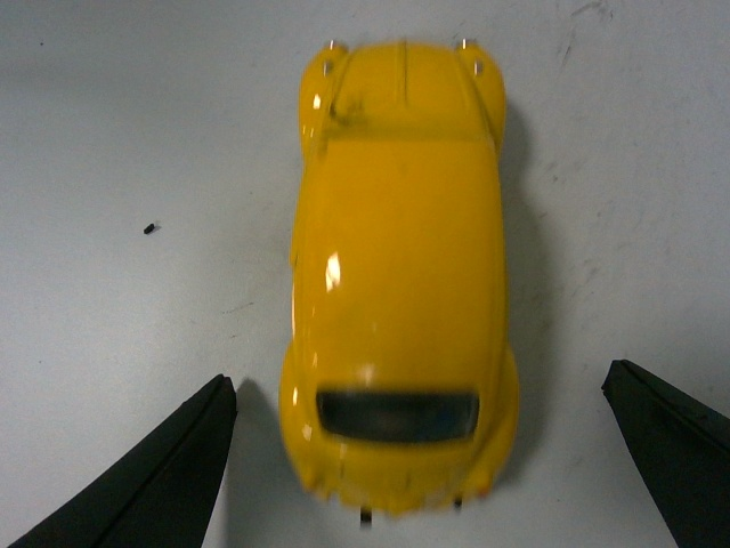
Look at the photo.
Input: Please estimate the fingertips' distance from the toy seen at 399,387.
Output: about 1.1 inches
